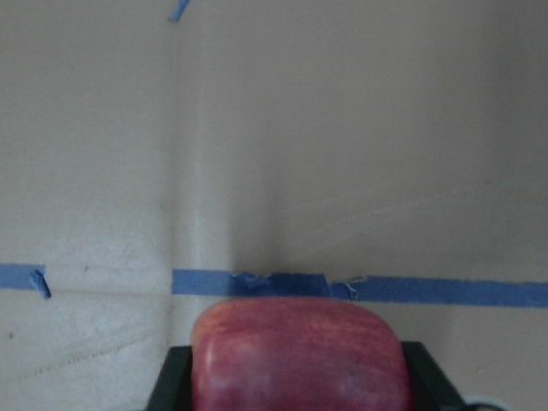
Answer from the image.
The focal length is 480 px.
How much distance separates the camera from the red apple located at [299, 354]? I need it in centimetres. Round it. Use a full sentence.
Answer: The distance from the camera to the red apple located at [299, 354] is 13 cm.
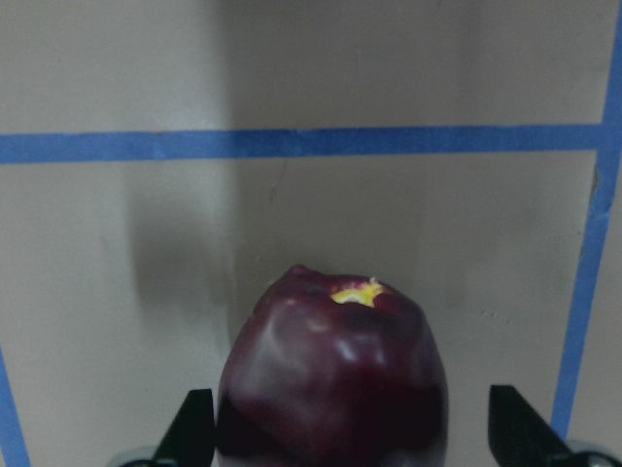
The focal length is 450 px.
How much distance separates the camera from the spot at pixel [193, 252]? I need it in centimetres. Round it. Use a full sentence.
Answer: The distance from the camera to the spot at pixel [193, 252] is 16 cm.
